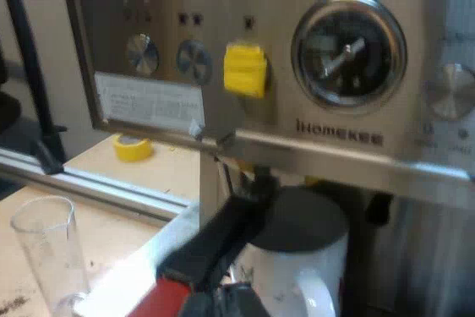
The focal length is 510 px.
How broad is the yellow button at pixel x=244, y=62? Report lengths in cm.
2.0 cm
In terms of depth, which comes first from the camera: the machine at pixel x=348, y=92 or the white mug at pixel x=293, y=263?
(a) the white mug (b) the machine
b
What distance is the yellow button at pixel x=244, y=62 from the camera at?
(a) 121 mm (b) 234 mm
b
